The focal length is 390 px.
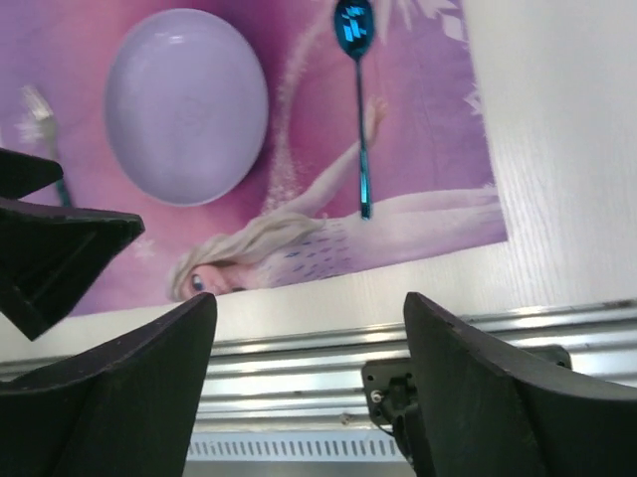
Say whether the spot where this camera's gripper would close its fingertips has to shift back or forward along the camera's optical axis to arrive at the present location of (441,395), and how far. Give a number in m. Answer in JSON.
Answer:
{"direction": "back", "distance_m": 0.044}

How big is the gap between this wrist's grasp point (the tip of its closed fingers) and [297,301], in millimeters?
288

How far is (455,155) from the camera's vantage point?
363 mm

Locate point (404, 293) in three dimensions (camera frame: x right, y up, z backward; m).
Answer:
(0.088, -0.053, -0.399)

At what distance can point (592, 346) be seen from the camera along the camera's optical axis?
1.172 feet

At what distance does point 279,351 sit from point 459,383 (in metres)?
0.378

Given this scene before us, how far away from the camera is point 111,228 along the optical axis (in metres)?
0.221

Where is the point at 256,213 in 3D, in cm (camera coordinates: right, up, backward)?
(-6.8, 3.1, -42.7)

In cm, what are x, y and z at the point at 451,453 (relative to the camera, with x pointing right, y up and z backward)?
(3.4, -5.4, -9.8)

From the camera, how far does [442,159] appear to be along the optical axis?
1.202ft

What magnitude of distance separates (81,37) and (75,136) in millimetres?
116

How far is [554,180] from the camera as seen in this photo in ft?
1.134

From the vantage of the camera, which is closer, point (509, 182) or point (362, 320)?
point (509, 182)

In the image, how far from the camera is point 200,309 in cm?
12.6

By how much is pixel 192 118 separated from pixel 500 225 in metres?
0.337

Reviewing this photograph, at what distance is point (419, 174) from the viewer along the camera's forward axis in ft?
1.227

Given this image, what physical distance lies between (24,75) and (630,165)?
0.671 metres

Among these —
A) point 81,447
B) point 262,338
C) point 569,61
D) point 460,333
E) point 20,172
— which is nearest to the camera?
point 81,447

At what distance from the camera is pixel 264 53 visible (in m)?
0.398

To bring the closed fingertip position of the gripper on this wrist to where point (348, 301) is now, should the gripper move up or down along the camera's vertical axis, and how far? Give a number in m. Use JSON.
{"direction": "down", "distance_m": 0.044}

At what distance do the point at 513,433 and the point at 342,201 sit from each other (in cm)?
34.1

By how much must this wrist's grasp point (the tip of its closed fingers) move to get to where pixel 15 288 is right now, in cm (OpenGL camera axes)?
(-13.7, -0.2, -3.0)

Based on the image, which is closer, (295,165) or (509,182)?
(509,182)

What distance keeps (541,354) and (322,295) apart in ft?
0.721

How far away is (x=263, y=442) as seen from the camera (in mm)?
470

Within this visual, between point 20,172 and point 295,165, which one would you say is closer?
point 20,172

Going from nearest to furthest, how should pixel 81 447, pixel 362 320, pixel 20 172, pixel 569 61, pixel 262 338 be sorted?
1. pixel 81 447
2. pixel 20 172
3. pixel 569 61
4. pixel 362 320
5. pixel 262 338
